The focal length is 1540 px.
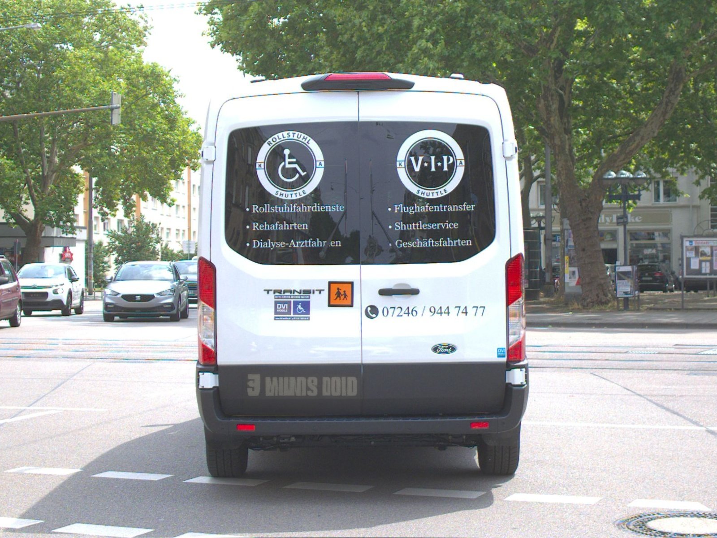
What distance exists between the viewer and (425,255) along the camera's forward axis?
8631 millimetres

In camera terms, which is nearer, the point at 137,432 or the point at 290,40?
the point at 137,432

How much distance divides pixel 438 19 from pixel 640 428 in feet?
87.1

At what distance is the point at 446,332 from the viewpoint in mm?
8586

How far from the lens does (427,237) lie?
28.3 feet

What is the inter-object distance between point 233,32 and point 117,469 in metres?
34.0

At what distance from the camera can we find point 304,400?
28.4ft

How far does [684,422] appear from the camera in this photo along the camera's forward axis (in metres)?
12.8

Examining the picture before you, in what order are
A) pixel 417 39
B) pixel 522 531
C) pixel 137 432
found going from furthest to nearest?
1. pixel 417 39
2. pixel 137 432
3. pixel 522 531

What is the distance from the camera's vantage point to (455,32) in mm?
38043

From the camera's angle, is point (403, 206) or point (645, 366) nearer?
point (403, 206)

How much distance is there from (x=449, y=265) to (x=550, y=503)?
5.13ft

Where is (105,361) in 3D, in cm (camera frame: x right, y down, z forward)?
(-342, 124, 2068)

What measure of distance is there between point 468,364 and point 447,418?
1.08ft

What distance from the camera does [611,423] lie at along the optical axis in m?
13.0

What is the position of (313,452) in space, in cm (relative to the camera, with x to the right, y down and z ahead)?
(-27, 111, 938)

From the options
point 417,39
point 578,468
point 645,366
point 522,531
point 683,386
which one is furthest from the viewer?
point 417,39

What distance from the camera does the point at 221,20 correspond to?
44.8 metres

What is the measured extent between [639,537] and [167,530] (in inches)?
99.1

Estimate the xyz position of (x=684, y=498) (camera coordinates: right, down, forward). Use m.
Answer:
(1.95, 1.36, 9.21)

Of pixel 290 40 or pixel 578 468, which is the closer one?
pixel 578 468

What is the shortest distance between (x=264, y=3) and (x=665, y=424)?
3147cm

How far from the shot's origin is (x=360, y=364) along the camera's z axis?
8540 millimetres
